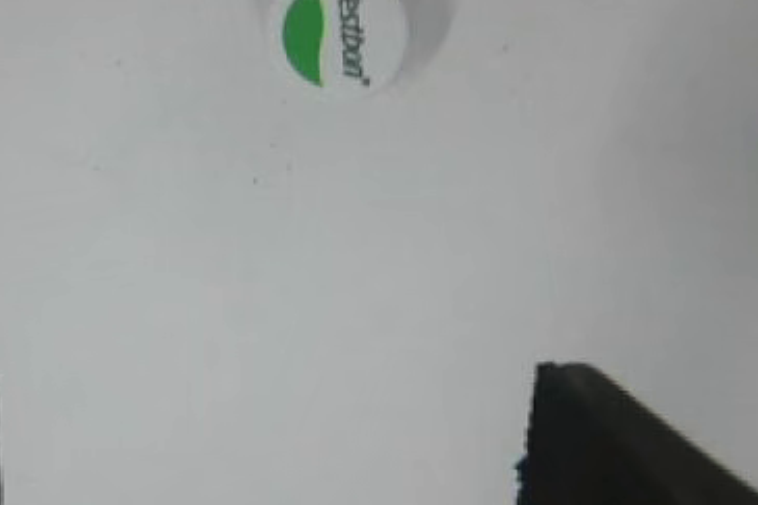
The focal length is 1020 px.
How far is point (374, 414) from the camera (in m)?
0.240
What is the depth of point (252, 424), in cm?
24.4
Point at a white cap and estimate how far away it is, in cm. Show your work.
Position in the image: (337, 19)
Opposite edges: (279, 57), (402, 2)
Span in pixels = √((402 - 279)² + (57 - 2)²) = 135 px
Real span ≈ 2.7 cm
Depth = focal length · real span / span in pixels = 1020 · 2.7 / 135 = 20.4 cm
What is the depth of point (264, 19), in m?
0.219
